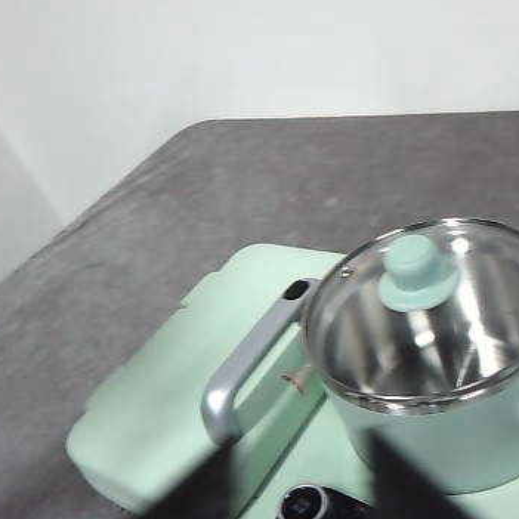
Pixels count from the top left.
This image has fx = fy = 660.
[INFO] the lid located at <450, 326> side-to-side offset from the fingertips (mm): 86 right
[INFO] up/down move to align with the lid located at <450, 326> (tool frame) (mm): 82 down
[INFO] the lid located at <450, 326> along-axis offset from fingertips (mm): 242
